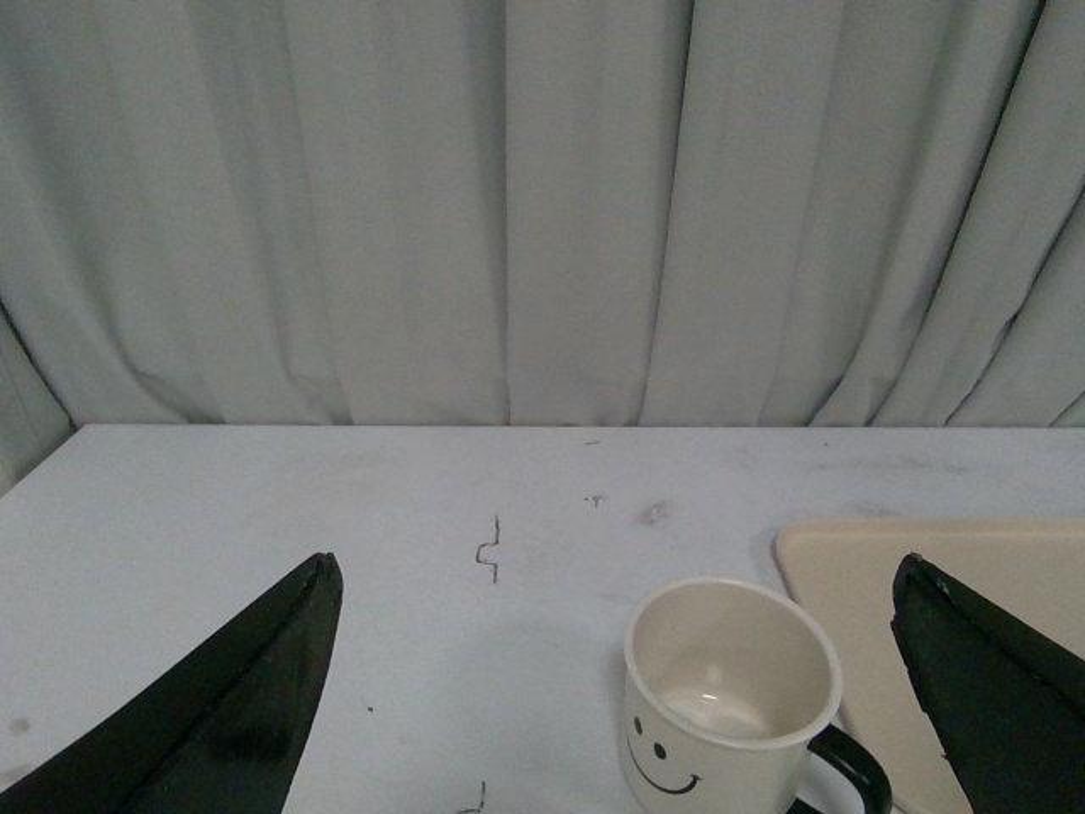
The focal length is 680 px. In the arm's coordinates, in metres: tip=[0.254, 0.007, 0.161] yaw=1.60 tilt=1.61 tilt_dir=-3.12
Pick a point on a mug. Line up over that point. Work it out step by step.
Mug: pixel (729, 687)
Going straight down, the gripper lands: below the image
Error right in the image ≈ 0.104 m
Error up in the image ≈ 0.185 m
Image right, in the arm's axes = (cos(yaw), sin(yaw)) = (cos(1.60), sin(1.60)) = (-0.029, 1.000)
Image up, in the arm's axes = (-sin(yaw), cos(yaw)) = (-1.000, -0.029)
Move = error right × image right + error up × image up = 0.104 × (-0.029, 1.000) + 0.185 × (-1.000, -0.029) = (-0.188, 0.099) m
Target = tip + move = (0.254, 0.007) + (-0.188, 0.099) = (0.066, 0.106) m
Length of the move = √((-0.188)² + 0.099²) = 0.212 m
Lined up already (within 0.02 m)? 0.212 ≥ 0.02, so no
